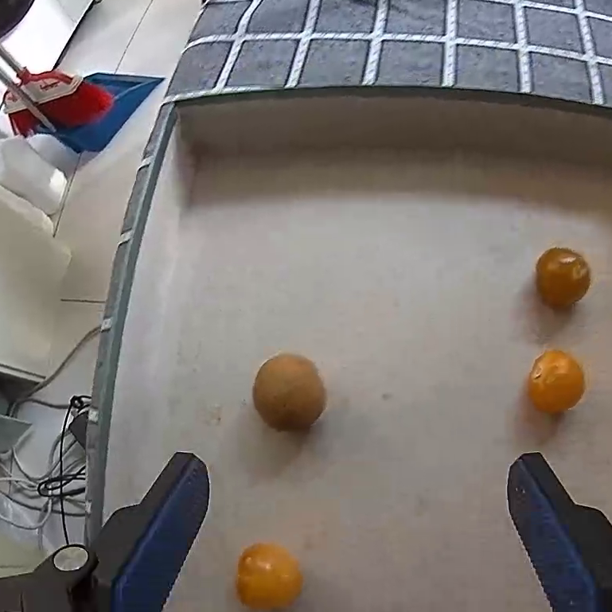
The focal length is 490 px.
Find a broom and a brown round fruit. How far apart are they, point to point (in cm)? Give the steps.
Broom: at (49, 99), depth ≈ 75.0 cm
Brown round fruit: at (288, 395), depth ≈ 16.1 cm
Offset across the image ≈ 74.9 cm
Depth offset = 75.0 − 16.1 = 58.9 cm
Straight-line distance = √(offset across the image² + depth offset²) = √(74.9² + 58.9²) = 95.3 cm
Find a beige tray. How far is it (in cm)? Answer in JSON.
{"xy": [372, 236], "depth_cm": 19.9}
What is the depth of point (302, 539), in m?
0.170
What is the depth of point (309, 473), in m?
0.176
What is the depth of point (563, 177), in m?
0.198
